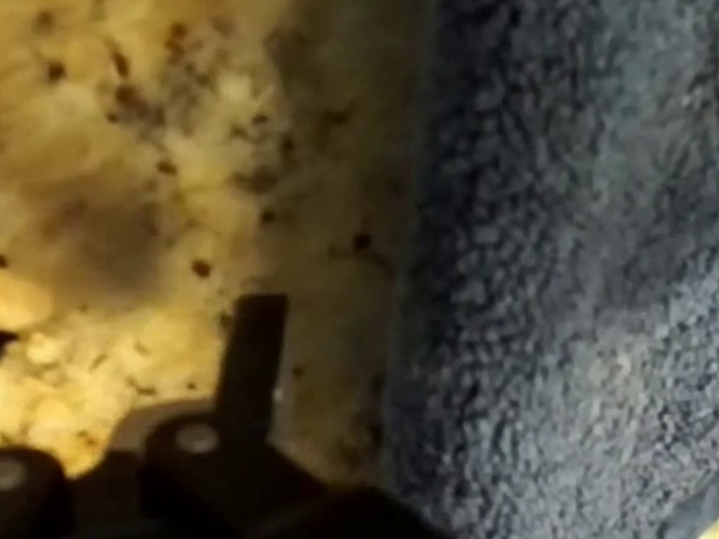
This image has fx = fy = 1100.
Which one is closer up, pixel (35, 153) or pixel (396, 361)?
Going with pixel (35, 153).
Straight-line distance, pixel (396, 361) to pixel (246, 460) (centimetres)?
Straight line: 6.8 cm.
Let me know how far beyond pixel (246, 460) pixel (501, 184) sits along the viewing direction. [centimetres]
The gap is 3.9 cm.
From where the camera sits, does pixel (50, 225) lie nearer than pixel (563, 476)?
Yes.
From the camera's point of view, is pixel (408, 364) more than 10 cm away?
Yes.
